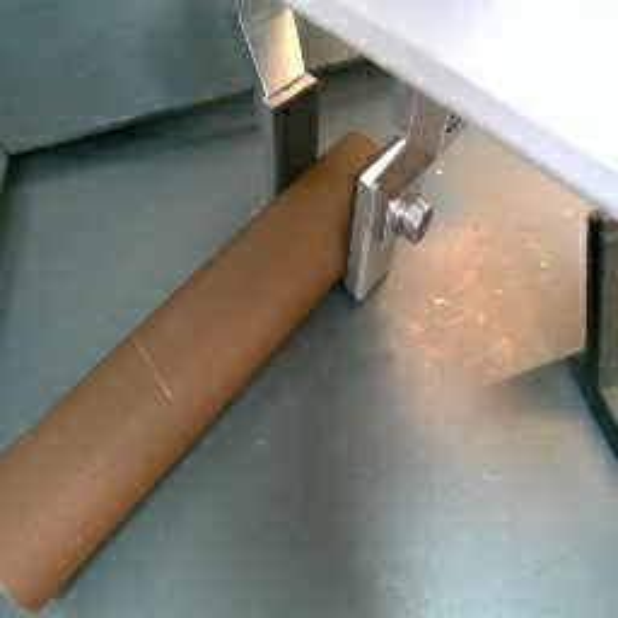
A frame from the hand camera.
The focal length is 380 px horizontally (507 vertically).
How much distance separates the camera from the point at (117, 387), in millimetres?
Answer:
114 millimetres
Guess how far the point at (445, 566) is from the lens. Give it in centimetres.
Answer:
10.4 centimetres
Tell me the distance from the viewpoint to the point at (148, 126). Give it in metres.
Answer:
0.197 metres
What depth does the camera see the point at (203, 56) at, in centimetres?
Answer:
18.4 centimetres
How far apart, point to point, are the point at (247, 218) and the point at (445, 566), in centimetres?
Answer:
11.9 centimetres
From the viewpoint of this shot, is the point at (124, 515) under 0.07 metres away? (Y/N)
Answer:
N
